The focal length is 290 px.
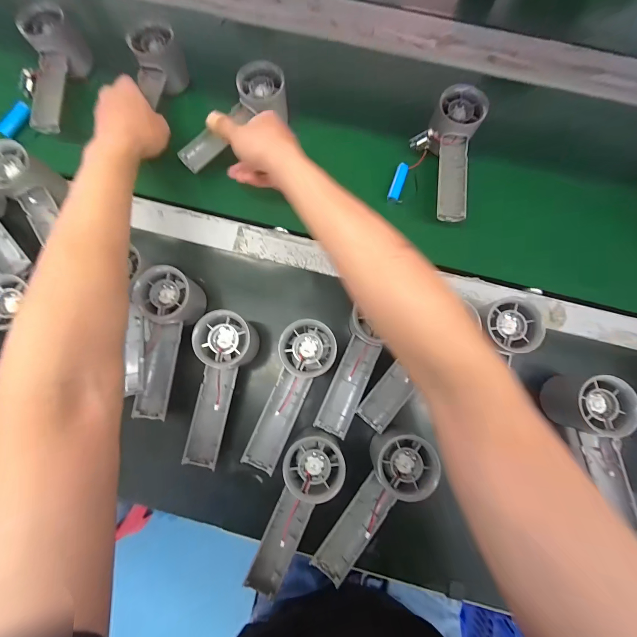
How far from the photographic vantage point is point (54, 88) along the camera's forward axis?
0.37m

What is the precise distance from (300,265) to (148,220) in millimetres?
199

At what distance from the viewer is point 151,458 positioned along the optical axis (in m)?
0.30

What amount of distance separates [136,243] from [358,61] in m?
0.40

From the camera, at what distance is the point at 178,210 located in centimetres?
37.2

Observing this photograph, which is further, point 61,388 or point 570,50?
point 570,50

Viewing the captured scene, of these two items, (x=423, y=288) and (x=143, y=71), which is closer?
(x=423, y=288)

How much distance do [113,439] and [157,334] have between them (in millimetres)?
133

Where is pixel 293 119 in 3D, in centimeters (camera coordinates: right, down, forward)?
(-3.9, -31.2, 45.3)

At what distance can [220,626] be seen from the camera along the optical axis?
39.1 cm

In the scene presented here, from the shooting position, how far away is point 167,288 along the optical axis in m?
0.31

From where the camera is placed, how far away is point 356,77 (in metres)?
0.43

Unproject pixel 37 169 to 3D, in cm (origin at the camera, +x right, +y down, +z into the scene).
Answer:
(-32.6, -17.3, 33.6)

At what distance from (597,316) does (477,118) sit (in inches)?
10.74

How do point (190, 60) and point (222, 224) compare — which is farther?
point (190, 60)

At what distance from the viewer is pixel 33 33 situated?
366 mm

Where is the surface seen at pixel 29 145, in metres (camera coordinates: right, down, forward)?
(-0.402, -0.240, 0.403)

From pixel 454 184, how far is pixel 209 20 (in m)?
0.43

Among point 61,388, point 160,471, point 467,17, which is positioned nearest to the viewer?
point 61,388

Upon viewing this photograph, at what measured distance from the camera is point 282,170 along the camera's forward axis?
0.27 m

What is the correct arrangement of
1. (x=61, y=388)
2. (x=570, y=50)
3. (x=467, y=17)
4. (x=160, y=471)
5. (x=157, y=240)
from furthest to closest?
(x=467, y=17), (x=570, y=50), (x=157, y=240), (x=160, y=471), (x=61, y=388)

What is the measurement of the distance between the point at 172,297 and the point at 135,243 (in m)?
0.11

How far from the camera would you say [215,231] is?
36.9cm
